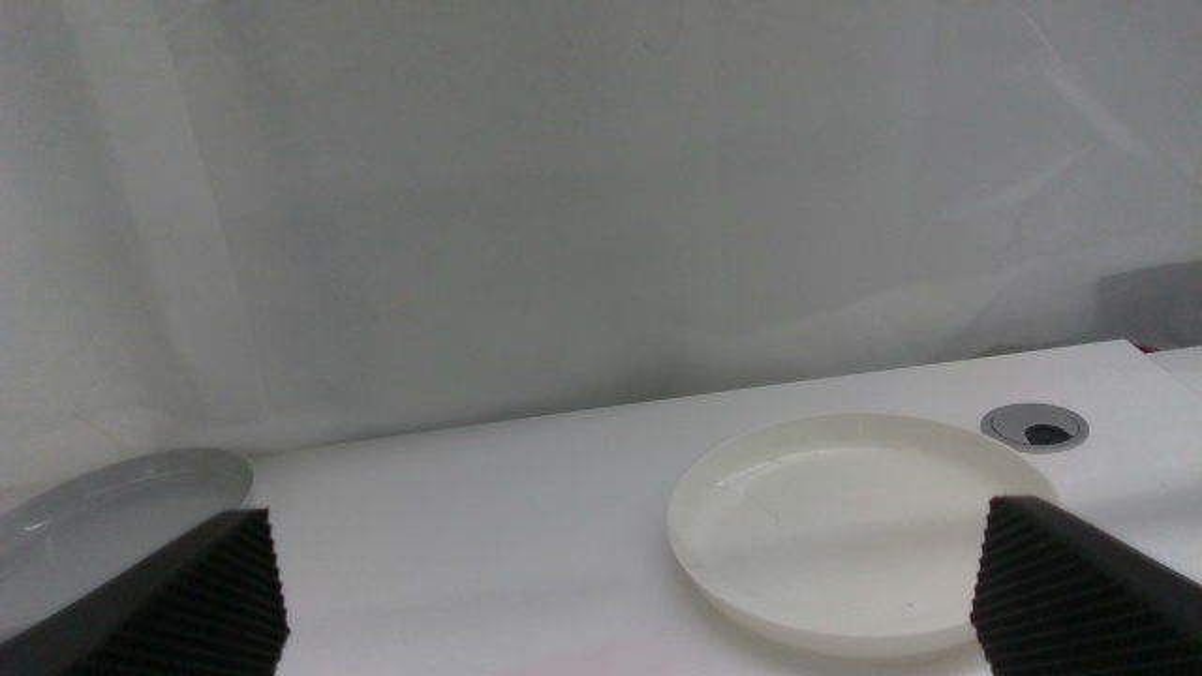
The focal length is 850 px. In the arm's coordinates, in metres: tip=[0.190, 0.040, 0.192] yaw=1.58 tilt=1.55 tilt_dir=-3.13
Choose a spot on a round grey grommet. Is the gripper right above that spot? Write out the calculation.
Round grey grommet: pixel (1037, 429)
Where the gripper would land: below the image
Error right in the image: about 0.227 m
Error up in the image: about 0.342 m
Image right, in the arm's axes = (cos(yaw), sin(yaw)) = (cos(1.58), sin(1.58)) = (-0.009, 1.000)
Image up, in the arm's axes = (-sin(yaw), cos(yaw)) = (-1.000, -0.009)
Move = error right * image right + error up * image up = 0.227 * (-0.009, 1.000) + 0.342 * (-1.000, -0.009) = (-0.344, 0.224) m
Target = tip + move = (0.190, 0.040) + (-0.344, 0.224) = (-0.154, 0.264) m
Distance to move = sqrt((-0.344)^2 + 0.224^2) = 0.411 m
Lined up (within 0.02 m)? 0.411 >= 0.02, so no
